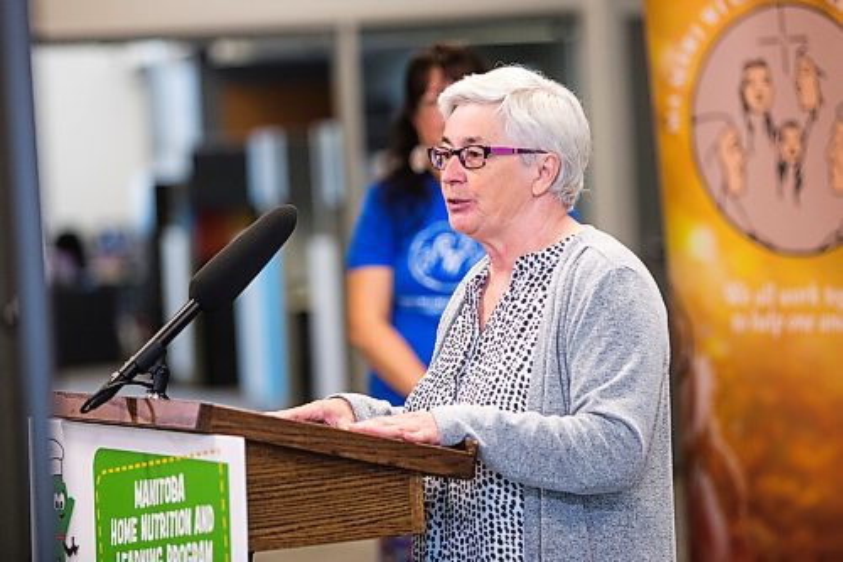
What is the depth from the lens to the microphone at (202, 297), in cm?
446.1
